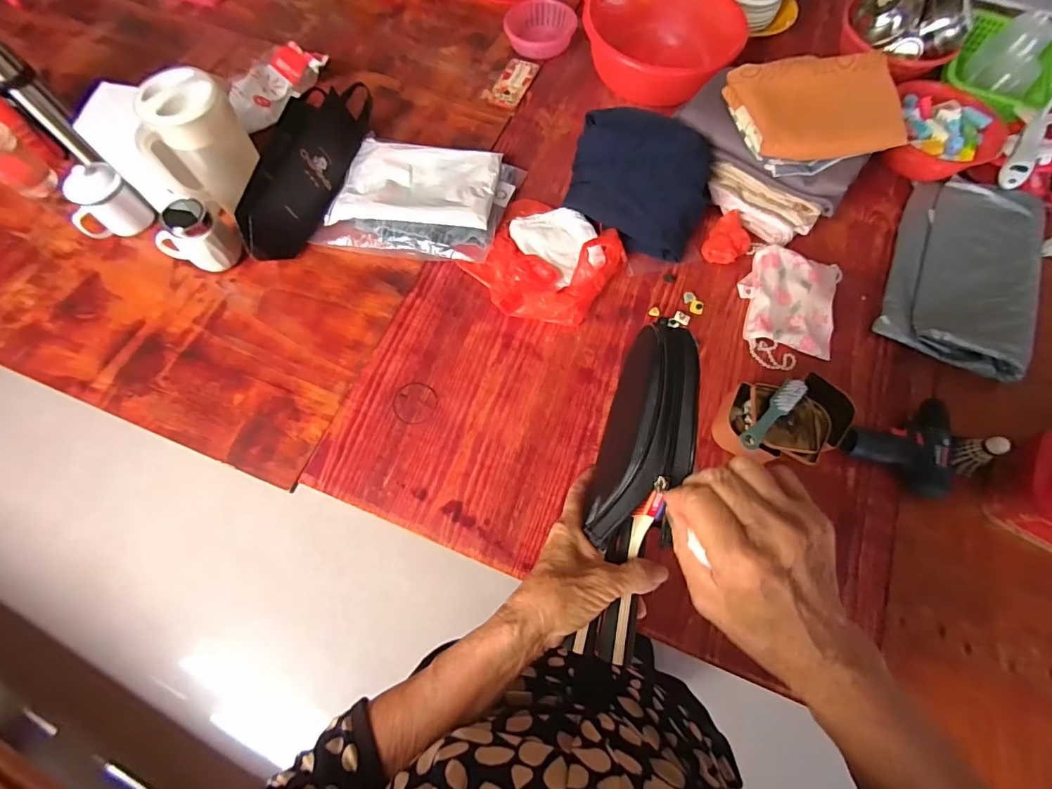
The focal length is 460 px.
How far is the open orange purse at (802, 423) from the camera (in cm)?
74.3
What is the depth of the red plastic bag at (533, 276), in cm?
85.9
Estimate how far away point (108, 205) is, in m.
0.815
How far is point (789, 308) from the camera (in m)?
0.826
